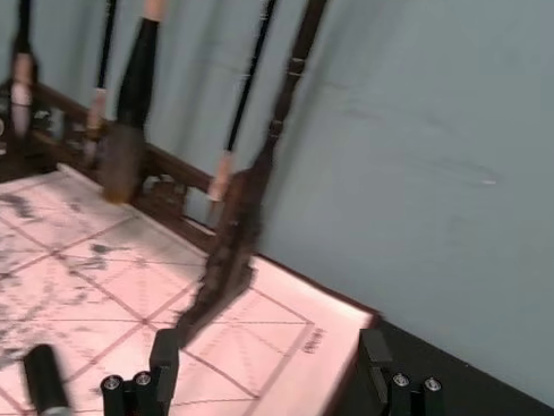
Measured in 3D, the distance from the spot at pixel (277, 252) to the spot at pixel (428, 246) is 146 mm.
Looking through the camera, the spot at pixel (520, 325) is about 399 mm away.
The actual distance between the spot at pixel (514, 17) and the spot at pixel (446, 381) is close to 289 mm.
